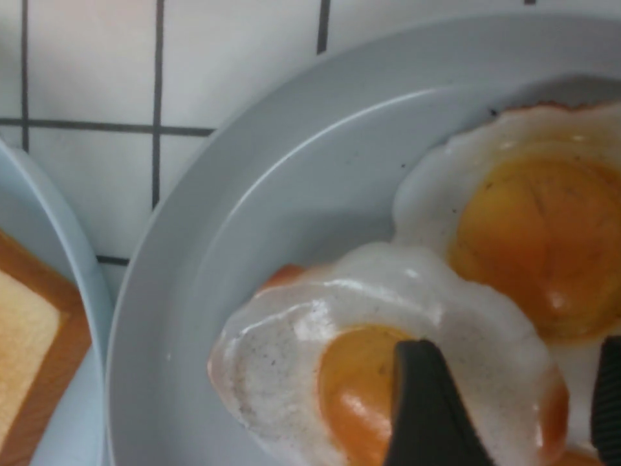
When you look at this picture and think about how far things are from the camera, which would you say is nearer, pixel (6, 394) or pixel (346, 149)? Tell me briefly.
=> Should be pixel (346, 149).
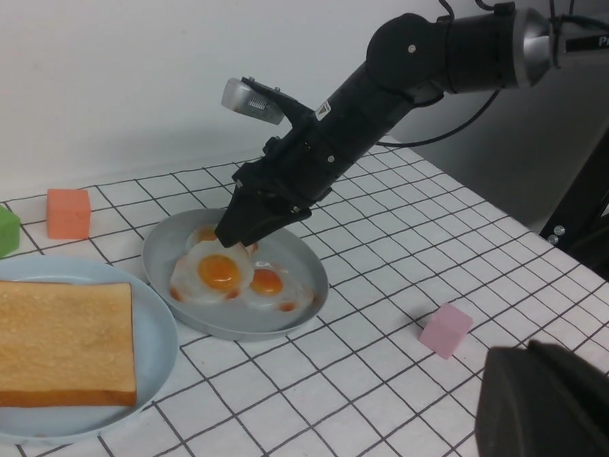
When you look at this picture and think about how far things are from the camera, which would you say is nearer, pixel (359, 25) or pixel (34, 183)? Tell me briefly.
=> Should be pixel (34, 183).
